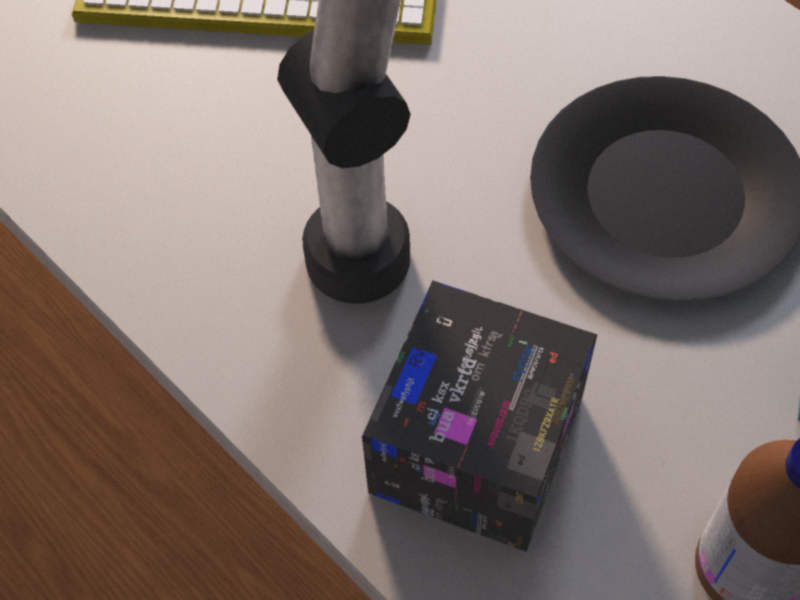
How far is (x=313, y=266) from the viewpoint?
887 millimetres

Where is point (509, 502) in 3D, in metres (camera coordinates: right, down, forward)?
(0.066, 0.121, 0.750)

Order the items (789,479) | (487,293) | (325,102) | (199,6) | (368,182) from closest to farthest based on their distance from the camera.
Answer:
(789,479) < (325,102) < (368,182) < (487,293) < (199,6)

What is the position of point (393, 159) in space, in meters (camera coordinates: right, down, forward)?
(-0.005, -0.109, 0.972)

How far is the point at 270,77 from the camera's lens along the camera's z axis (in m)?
1.017

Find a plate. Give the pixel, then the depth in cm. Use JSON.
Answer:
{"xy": [668, 188], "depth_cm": 94.8}

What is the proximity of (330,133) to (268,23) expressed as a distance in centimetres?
33.1

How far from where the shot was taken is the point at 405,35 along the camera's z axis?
1.022 m

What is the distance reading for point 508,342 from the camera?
0.783 m

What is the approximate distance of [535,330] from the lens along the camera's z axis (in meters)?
0.787

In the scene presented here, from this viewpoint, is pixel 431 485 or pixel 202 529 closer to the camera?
pixel 431 485

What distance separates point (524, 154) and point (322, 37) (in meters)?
0.301

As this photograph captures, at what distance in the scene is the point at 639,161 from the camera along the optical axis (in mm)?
962

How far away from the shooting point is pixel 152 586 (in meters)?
1.701

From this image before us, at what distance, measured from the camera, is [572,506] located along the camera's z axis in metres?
0.825

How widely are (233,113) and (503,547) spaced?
41.4 centimetres

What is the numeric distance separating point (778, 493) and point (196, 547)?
46.62 inches

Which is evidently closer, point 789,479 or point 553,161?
point 789,479
